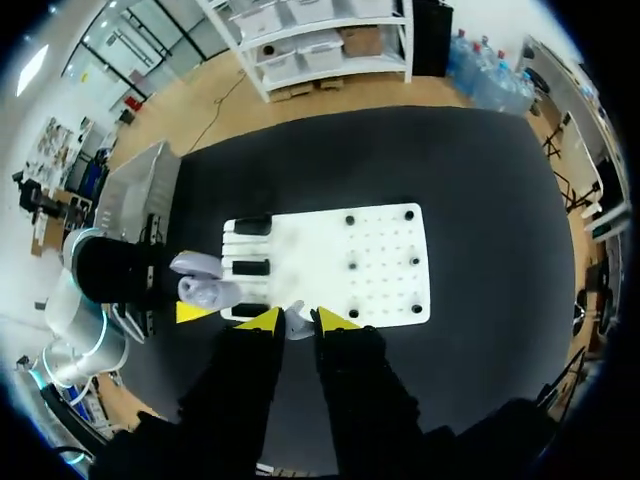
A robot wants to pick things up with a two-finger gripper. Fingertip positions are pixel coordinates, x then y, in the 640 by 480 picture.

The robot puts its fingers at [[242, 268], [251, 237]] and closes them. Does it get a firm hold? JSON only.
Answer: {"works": false, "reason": "finger_hits_object"}

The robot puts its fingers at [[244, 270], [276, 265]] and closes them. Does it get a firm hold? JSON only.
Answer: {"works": false, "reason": "finger_hits_object"}

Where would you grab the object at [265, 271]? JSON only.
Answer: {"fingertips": [[254, 283], [255, 255]]}

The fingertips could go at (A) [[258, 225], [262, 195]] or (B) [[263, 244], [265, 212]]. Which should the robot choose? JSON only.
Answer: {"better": "B", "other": "finger_hits_object"}

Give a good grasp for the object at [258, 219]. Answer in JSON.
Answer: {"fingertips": [[256, 244], [258, 212]]}

